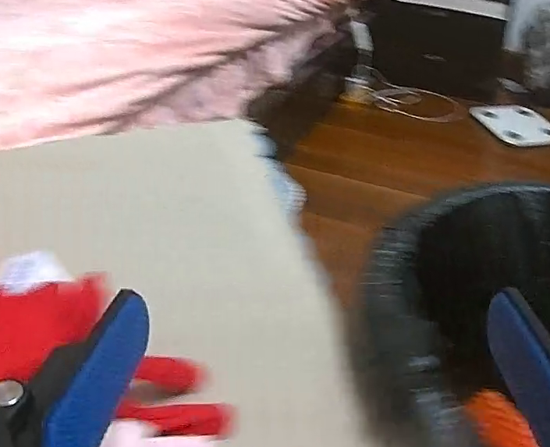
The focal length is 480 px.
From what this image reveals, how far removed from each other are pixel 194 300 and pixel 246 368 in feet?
0.210

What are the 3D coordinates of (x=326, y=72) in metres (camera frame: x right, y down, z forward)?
(0.172, -0.510, 1.570)

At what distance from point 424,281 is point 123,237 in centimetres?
23.3

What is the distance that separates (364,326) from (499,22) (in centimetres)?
176.6

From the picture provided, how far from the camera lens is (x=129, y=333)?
110mm

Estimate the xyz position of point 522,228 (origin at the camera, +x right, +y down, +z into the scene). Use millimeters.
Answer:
(213, 9, 378)

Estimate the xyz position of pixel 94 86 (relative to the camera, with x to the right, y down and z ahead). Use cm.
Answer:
(-30.4, -21.9, 73.7)

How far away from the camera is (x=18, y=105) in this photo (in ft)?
2.089

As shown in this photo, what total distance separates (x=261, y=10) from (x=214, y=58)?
259mm

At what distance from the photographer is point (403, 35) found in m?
1.795

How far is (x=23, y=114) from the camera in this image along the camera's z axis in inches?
24.75

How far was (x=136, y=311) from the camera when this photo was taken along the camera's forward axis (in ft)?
0.378

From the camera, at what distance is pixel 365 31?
1.862 metres

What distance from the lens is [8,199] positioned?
39.6 cm

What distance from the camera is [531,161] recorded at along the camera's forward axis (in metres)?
1.428

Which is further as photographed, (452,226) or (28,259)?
(452,226)

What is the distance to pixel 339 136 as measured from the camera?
61.56 inches

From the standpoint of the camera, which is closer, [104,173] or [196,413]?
[196,413]

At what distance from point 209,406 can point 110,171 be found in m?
0.273

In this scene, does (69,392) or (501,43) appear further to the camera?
(501,43)

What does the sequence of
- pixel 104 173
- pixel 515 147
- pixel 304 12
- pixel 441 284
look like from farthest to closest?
pixel 515 147 > pixel 304 12 > pixel 104 173 > pixel 441 284

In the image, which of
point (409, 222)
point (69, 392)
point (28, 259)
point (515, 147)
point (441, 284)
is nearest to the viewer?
point (69, 392)

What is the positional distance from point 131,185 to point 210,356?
20.2cm
